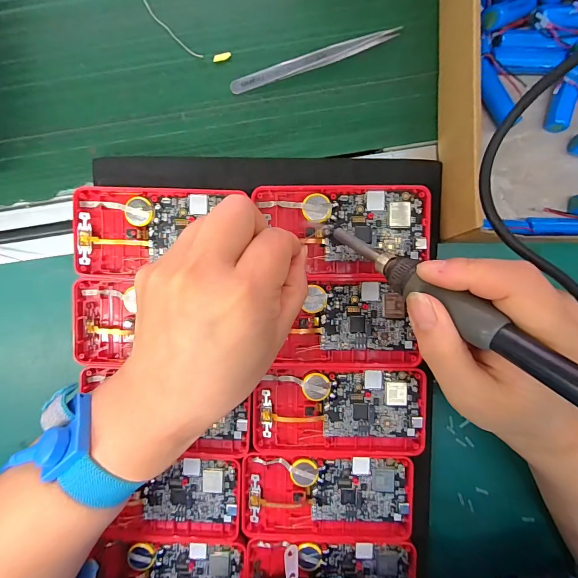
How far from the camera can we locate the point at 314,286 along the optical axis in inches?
9.26

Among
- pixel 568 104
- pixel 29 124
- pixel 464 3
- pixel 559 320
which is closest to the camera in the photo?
pixel 559 320

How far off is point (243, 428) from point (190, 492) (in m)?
0.062

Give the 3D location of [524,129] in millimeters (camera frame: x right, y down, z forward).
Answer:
(170, -115, 248)

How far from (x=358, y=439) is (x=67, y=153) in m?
0.306

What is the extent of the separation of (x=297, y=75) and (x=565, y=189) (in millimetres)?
215

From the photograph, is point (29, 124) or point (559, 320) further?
point (29, 124)

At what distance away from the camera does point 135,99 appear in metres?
0.261

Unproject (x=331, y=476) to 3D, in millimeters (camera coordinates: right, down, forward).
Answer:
(31, 136, 248)

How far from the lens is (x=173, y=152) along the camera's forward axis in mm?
258

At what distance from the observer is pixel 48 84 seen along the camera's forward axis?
10.43 inches

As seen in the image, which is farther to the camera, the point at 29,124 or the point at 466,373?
the point at 29,124

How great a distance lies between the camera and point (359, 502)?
248 millimetres

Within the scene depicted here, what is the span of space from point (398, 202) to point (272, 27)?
16.4cm

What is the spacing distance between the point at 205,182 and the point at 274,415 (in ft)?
0.570

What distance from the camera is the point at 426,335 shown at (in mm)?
155

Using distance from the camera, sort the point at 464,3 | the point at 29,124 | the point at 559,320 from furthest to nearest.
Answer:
the point at 29,124
the point at 464,3
the point at 559,320

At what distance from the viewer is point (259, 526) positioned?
9.82 inches

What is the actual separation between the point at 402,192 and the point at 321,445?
0.187 meters

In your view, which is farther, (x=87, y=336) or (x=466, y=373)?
(x=87, y=336)

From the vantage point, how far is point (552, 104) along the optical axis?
241mm

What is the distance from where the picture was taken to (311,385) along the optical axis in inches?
9.59

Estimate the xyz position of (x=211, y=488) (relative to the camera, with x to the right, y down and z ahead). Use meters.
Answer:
(-0.056, 0.144, 0.249)
